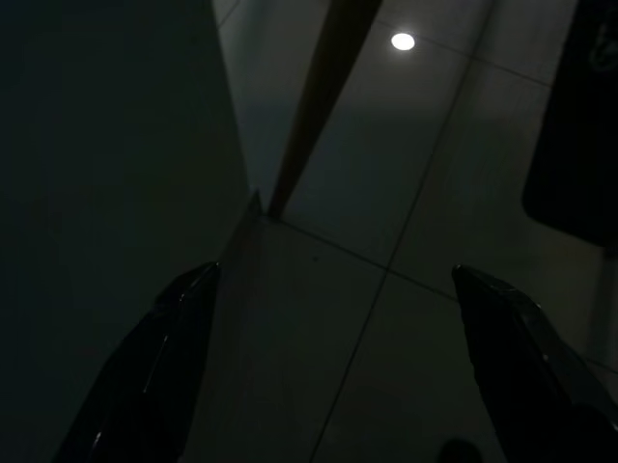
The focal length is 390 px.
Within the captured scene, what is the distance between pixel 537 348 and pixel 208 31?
0.395 m

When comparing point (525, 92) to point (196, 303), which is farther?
point (525, 92)

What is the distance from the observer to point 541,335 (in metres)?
0.077

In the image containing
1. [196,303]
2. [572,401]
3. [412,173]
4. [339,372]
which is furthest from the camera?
[412,173]

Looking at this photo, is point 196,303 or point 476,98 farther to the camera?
point 476,98

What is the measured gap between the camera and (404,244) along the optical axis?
0.800 metres

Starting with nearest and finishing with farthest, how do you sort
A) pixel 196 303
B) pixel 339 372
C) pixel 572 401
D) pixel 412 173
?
pixel 572 401 < pixel 196 303 < pixel 339 372 < pixel 412 173

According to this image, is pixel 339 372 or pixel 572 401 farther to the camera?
pixel 339 372

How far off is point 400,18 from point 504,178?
52.2cm

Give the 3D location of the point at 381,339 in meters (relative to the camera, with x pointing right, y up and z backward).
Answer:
(0.137, -0.200, -0.720)

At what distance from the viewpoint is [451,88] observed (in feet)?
3.109

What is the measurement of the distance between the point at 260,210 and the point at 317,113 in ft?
1.081

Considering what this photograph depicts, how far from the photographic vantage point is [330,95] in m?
0.480

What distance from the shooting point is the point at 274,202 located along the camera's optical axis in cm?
76.4

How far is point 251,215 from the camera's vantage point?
2.559 ft

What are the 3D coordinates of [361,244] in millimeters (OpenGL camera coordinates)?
(109, -26, -796)

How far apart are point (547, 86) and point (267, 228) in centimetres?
78.6

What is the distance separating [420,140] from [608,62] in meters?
0.529

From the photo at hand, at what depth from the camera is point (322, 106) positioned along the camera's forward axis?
496mm

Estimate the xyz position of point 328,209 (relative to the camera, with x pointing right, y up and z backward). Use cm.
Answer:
(4.3, 4.7, -82.2)

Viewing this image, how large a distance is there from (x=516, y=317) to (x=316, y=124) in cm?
48.0

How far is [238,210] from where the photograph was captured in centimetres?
70.2

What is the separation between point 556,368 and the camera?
69 millimetres
